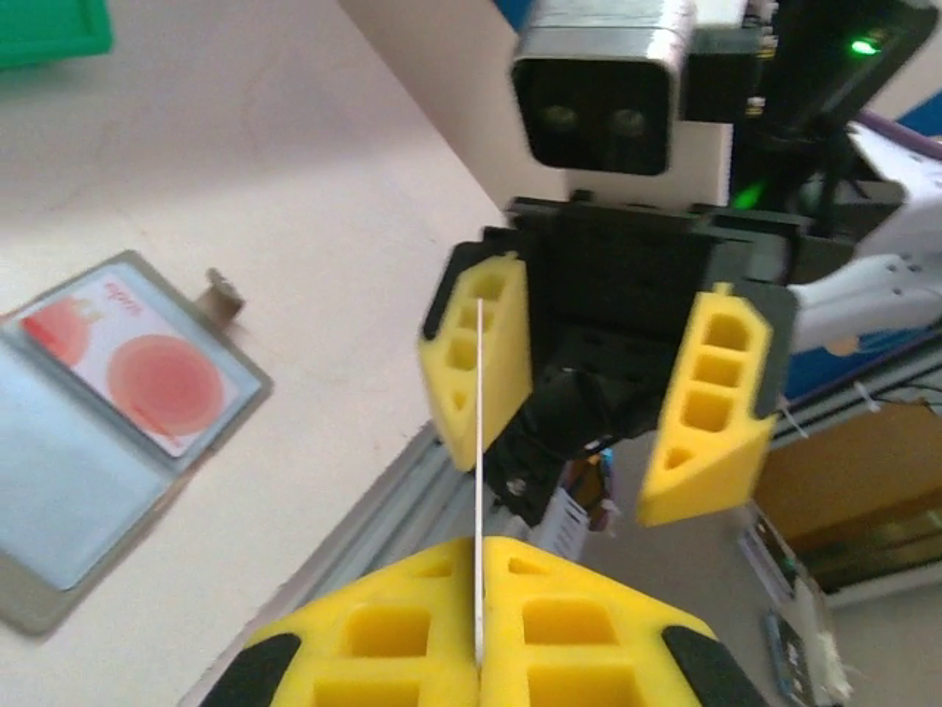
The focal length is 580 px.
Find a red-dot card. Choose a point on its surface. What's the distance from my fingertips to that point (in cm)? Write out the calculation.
Where the fingertips would meet: at (481, 568), depth ≈ 9.4 cm
Red-dot card: at (103, 332), depth ≈ 26.3 cm
Ahead = object depth − fingertip depth = 26.3 − 9.4 = 16.9 cm
Right of the fingertips ≈ -17.1 cm
Down from the fingertips ≈ -4.4 cm
Total distance = √(ahead² + right² + down²) = √(16.9² + (-17.1)² + (-4.4)²) = 24.4 cm
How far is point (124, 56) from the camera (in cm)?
37.5
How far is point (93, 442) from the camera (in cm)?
23.9
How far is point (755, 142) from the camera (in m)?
0.211
